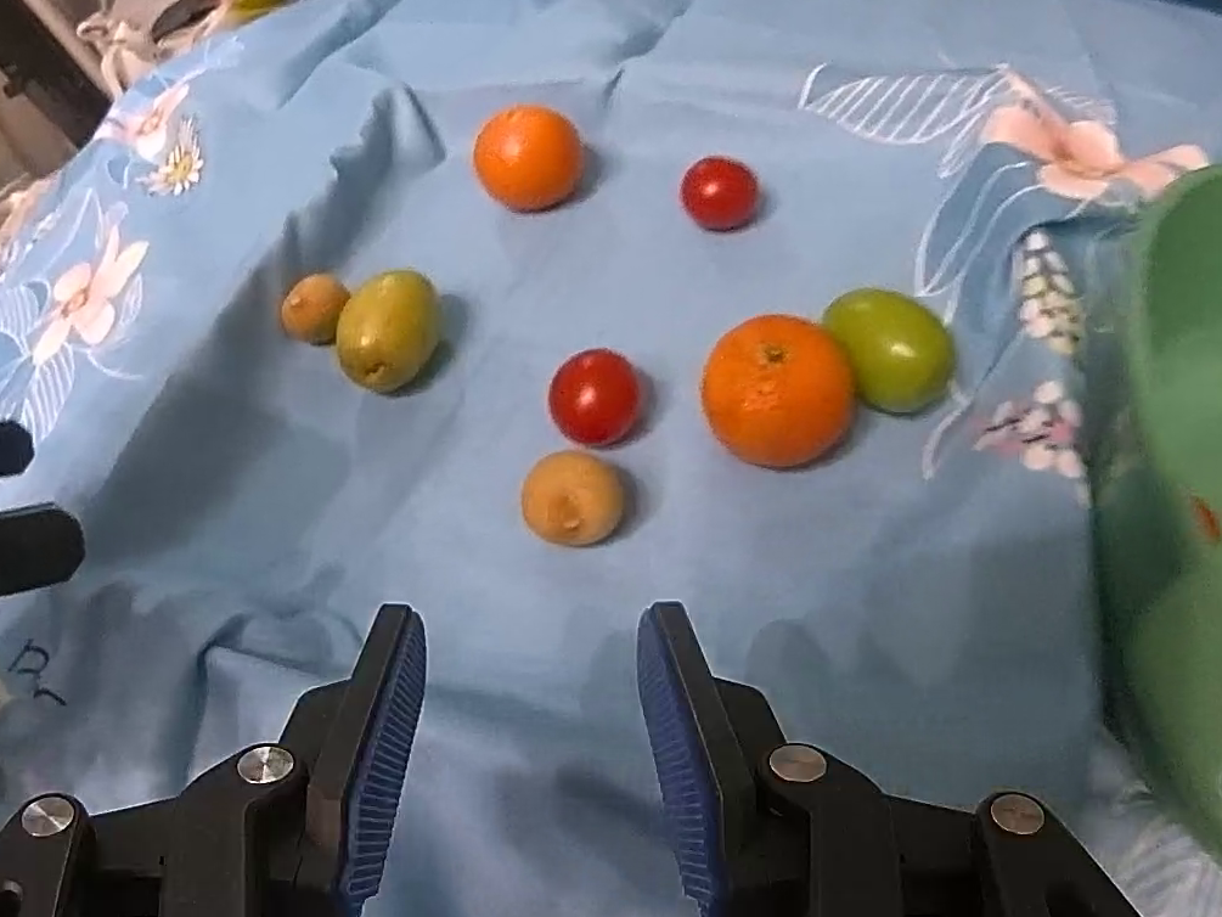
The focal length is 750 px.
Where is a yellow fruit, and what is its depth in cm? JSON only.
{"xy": [572, 494], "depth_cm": 19.2}
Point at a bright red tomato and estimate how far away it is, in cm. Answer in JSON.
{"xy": [591, 394], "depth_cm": 21.2}
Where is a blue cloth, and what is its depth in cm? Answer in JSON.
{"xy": [956, 103], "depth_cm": 24.9}
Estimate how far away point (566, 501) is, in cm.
19.2
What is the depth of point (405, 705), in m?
0.100
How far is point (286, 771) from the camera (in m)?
0.075
